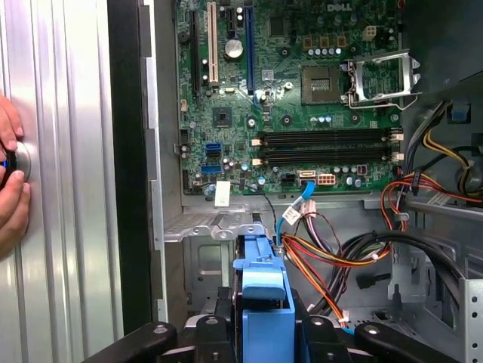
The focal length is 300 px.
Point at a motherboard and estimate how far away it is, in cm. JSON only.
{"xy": [275, 119], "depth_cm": 33.6}
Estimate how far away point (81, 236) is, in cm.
36.5
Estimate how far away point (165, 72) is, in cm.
30.4
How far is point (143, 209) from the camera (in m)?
0.185
